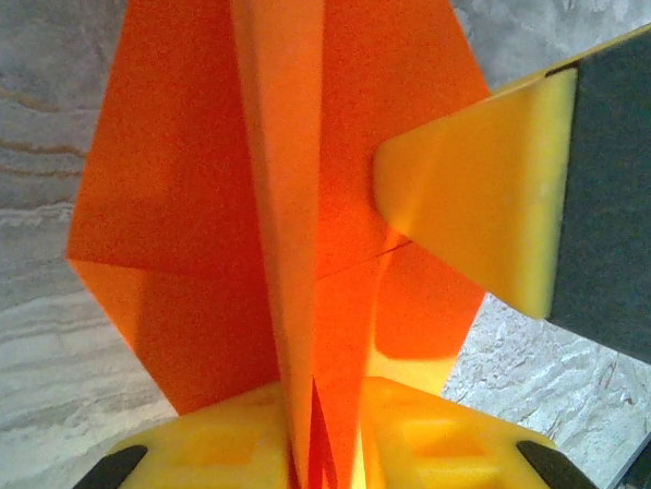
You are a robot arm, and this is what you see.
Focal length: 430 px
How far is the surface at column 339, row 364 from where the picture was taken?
About 113mm.
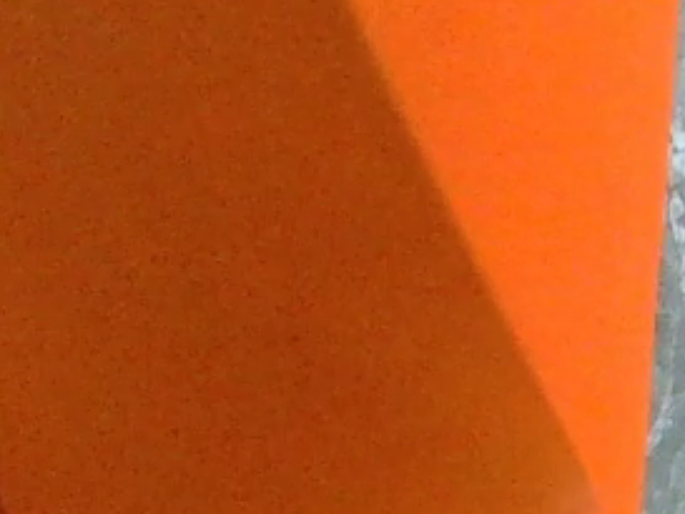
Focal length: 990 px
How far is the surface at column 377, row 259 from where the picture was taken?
About 72mm.
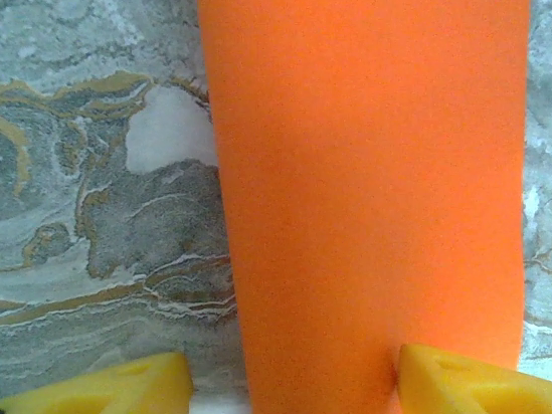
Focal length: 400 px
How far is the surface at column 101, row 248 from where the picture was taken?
About 83mm.
